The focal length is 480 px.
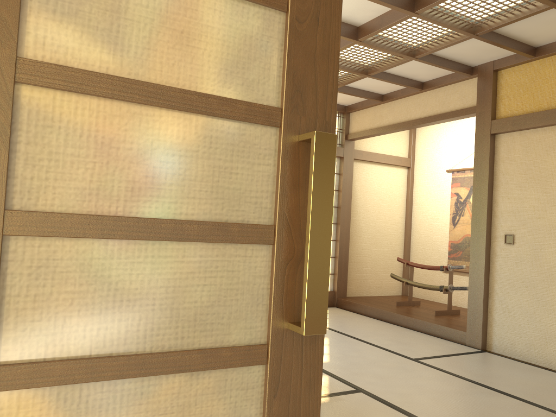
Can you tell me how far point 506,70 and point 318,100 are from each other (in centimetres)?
493

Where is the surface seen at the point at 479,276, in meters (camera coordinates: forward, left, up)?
(4.99, -2.08, -0.71)

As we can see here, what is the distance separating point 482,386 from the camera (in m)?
3.71

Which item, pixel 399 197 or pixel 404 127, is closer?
pixel 404 127

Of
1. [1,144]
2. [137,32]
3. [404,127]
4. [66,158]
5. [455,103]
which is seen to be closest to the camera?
[1,144]

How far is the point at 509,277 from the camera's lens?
4780 mm

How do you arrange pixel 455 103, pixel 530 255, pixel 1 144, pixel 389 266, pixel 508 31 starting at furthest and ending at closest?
pixel 389 266 > pixel 455 103 > pixel 530 255 > pixel 508 31 > pixel 1 144

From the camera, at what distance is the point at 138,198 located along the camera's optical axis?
64cm

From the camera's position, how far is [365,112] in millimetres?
6924

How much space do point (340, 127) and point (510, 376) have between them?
429 centimetres

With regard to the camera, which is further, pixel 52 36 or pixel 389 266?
pixel 389 266

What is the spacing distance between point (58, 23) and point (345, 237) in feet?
22.1

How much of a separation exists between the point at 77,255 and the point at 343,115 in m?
6.92

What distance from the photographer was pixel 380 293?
761 centimetres

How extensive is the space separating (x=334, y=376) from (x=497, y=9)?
124 inches

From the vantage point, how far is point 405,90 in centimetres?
614

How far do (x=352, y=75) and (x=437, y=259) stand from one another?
325cm

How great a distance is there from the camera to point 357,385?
140 inches

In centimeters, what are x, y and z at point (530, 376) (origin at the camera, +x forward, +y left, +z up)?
(405, -212, -141)

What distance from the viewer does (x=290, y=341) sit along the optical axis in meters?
0.74

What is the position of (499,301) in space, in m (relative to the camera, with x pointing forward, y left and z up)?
(4.86, -2.23, -0.93)

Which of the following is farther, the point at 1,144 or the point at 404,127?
the point at 404,127

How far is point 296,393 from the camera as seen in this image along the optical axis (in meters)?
0.75
